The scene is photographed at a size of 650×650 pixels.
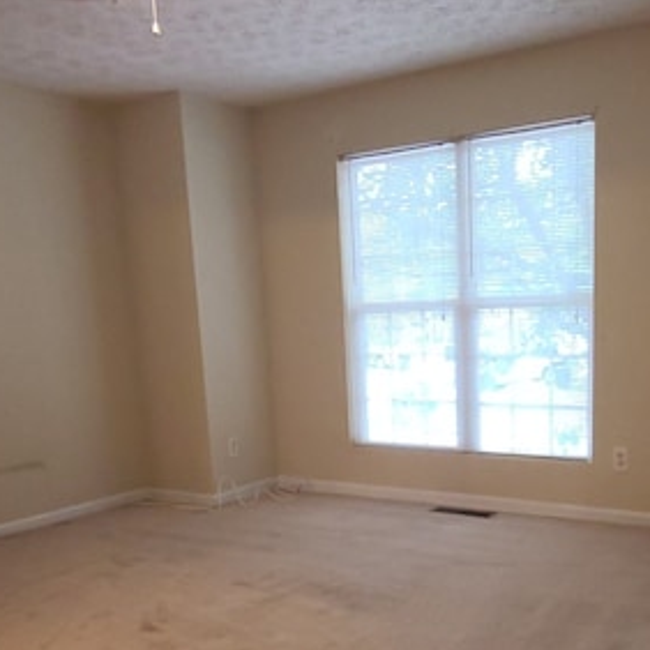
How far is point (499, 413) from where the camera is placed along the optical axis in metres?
4.62

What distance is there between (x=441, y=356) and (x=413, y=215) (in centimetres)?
89

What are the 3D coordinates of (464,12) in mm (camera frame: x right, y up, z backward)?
(698, 1455, -3976)

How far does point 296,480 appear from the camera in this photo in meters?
5.52

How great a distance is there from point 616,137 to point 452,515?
230 centimetres

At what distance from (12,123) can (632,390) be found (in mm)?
3908

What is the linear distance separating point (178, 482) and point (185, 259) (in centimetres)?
151

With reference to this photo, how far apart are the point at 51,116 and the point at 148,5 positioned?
1653 mm

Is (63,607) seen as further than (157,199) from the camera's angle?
No

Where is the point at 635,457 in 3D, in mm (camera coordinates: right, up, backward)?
(1755, -746, -4074)

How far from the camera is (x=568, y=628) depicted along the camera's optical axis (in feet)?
8.96

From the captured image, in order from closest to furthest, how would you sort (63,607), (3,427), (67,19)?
(63,607) < (67,19) < (3,427)

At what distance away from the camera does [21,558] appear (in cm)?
418

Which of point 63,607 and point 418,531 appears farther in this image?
point 418,531

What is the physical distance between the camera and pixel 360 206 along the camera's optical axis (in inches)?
205

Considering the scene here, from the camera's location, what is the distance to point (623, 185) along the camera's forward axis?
4153 millimetres

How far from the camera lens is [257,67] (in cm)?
476

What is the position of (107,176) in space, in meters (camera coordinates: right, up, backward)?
(-1.39, 0.90, -5.47)

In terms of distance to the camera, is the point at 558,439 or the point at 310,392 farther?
the point at 310,392

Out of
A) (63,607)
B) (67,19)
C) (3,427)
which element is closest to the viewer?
(63,607)

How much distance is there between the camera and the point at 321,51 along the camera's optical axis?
450 centimetres

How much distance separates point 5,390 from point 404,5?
3091mm

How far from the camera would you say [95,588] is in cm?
360
